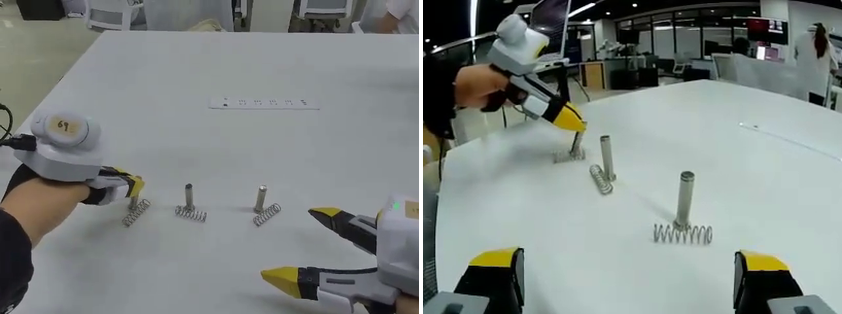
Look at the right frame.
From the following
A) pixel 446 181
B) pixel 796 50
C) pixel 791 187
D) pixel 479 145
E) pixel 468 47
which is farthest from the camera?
pixel 468 47

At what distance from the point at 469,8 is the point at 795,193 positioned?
586.8cm

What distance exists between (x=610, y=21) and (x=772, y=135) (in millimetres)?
6402

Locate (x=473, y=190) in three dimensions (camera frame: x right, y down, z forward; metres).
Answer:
(-0.238, 0.051, 0.263)

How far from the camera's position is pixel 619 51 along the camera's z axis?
4944 mm

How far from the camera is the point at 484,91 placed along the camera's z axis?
0.244 meters

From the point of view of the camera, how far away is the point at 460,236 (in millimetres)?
180

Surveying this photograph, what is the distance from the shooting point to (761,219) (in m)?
0.193

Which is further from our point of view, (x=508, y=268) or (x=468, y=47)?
(x=468, y=47)

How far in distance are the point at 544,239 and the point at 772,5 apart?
6064 millimetres

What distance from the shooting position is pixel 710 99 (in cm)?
67.2

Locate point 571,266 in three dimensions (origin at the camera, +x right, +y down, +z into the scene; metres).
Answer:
(-0.050, 0.092, 0.162)

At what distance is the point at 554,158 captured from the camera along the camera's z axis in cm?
34.0

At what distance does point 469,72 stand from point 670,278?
34.6 centimetres

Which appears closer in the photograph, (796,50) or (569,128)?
(569,128)

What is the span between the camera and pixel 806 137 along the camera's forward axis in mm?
376

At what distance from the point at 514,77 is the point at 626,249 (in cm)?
25.1

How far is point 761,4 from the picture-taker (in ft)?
11.983

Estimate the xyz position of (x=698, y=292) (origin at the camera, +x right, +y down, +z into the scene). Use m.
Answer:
(0.050, 0.100, 0.134)

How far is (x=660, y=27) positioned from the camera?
17.448 feet

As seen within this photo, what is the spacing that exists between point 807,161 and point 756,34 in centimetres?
331.1

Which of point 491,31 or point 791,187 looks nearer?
point 791,187

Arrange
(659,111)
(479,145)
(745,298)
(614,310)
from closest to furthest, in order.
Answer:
1. (745,298)
2. (614,310)
3. (479,145)
4. (659,111)
